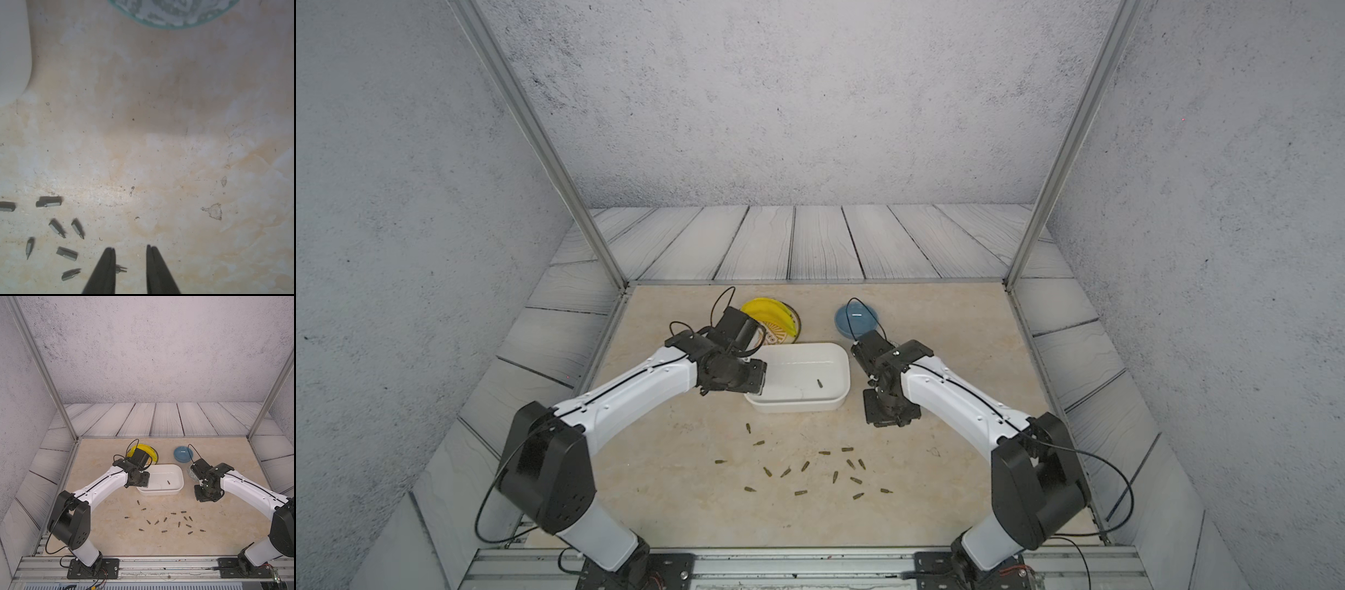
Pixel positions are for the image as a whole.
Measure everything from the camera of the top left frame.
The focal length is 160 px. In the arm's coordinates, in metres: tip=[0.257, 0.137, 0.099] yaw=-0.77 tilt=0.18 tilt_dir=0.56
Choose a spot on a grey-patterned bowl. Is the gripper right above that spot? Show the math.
Grey-patterned bowl: pixel (174, 12)
Going straight down, the gripper lands at: (133, 180)
Error right in the image ≈ 0.030 m
Error up in the image ≈ 0.136 m
Image right, in the arm's axes = (cos(yaw), sin(yaw)) = (cos(-0.77), sin(-0.77)) = (0.718, -0.696)
Image up, in the arm's axes = (-sin(yaw), cos(yaw)) = (0.696, 0.718)
Move = error right · image right + error up · image up = 0.030 · (0.718, -0.696) + 0.136 · (0.696, 0.718) = (0.116, 0.077) m
Target = tip + move = (0.257, 0.137) + (0.116, 0.077) = (0.373, 0.214) m
Distance to move = √(0.116² + 0.077²) = 0.139 m
Lined up (within 0.02 m)? 0.139 ≥ 0.02, so no
